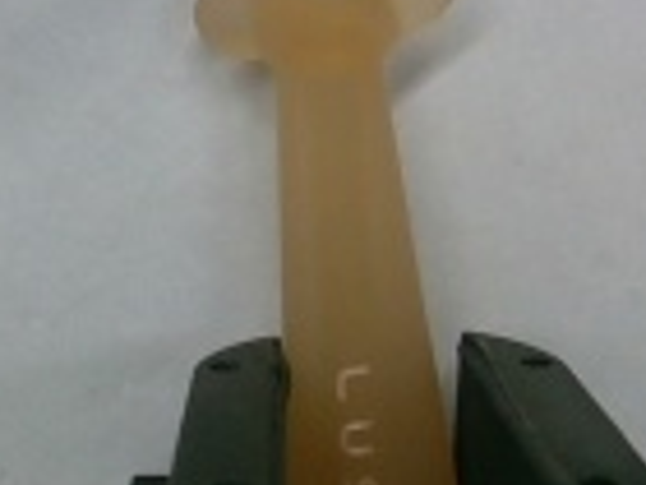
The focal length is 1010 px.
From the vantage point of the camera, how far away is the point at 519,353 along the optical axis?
90 mm

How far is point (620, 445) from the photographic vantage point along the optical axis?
0.247ft

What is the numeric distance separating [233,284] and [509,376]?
38 mm

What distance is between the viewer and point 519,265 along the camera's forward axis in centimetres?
11.3

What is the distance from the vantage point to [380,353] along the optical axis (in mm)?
85

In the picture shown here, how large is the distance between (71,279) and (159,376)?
0.01 m

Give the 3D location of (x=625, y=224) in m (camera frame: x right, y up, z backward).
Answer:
(0.034, 0.002, -0.114)

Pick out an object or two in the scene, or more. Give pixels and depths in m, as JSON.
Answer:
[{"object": "translucent orange spoon", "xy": [343, 145], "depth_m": 0.090}]

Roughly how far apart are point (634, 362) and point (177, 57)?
62mm

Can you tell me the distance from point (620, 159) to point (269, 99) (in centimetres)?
4.0

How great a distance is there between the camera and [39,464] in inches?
4.25

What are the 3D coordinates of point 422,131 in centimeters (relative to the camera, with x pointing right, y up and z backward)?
(1.1, 1.2, -11.5)

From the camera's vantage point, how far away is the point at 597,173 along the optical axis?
0.12 meters

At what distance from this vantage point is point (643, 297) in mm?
113

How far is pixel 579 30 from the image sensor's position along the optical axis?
0.12 metres
